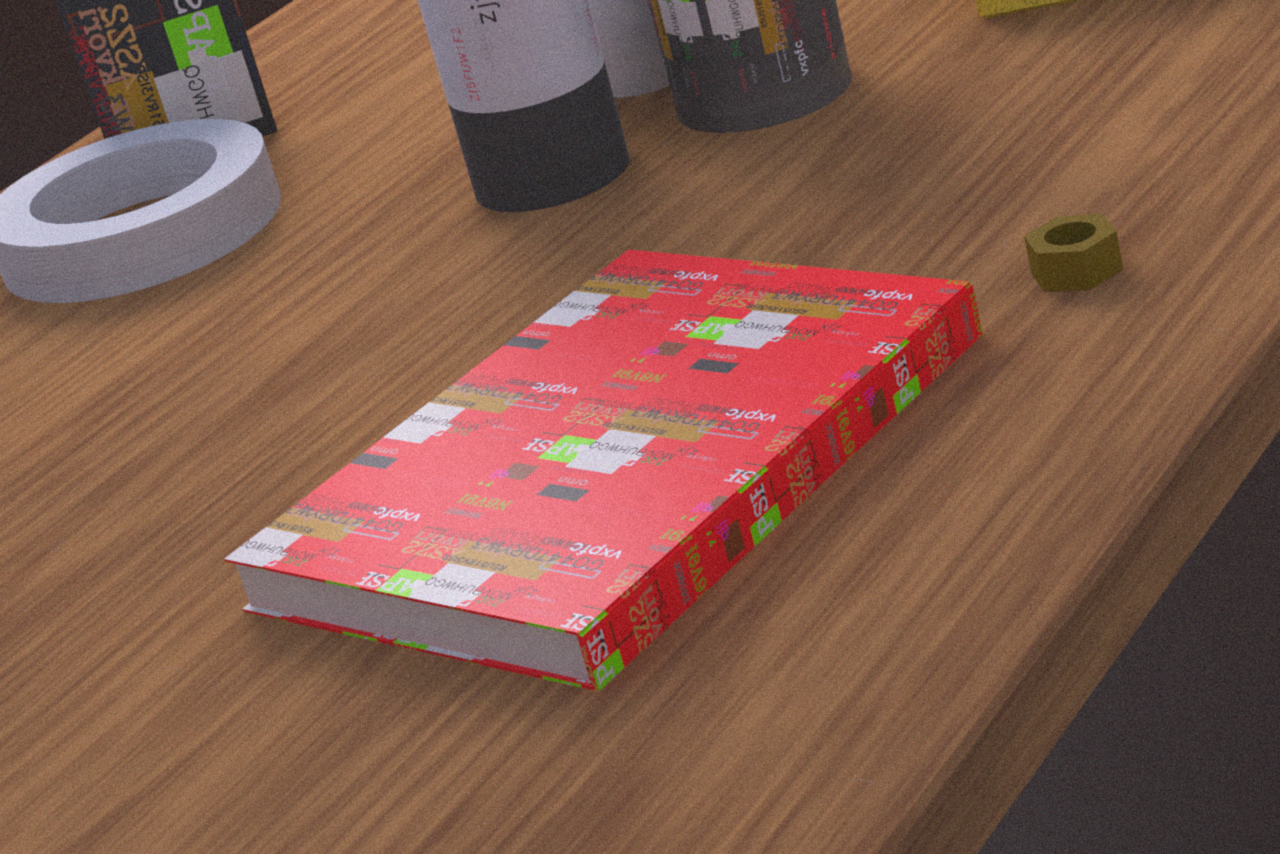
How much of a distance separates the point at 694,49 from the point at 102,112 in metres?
0.266

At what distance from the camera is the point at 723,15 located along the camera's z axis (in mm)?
1011

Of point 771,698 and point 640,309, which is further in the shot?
point 640,309

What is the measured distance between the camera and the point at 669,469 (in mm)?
772

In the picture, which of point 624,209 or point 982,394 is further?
point 624,209

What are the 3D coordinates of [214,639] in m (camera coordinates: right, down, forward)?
(-0.121, 0.061, 0.787)

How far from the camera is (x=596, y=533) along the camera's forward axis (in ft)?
2.461

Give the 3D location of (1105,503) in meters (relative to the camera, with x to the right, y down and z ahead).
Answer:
(0.124, 0.020, 0.736)

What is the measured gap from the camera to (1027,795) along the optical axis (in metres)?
1.748

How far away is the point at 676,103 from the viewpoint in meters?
1.052

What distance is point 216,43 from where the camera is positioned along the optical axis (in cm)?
113.6

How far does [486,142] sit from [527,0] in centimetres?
5.7

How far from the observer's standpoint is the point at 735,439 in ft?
2.555

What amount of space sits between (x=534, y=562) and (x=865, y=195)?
0.262 m

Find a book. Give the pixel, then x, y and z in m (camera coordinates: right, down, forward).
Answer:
(607, 462), at (-0.009, 0.010, 0.785)

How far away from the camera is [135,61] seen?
3.707 ft

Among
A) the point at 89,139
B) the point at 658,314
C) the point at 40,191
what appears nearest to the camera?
the point at 658,314

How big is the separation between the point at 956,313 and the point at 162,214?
1.135 ft
